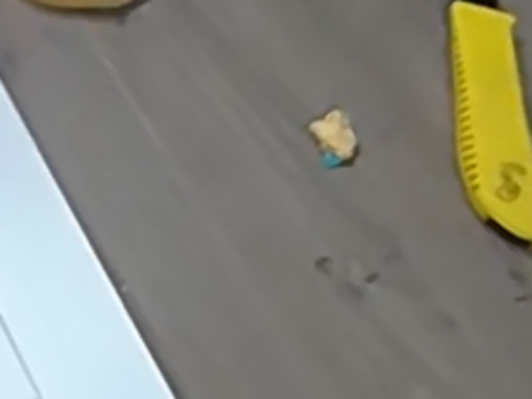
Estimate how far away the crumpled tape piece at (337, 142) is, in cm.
53.9
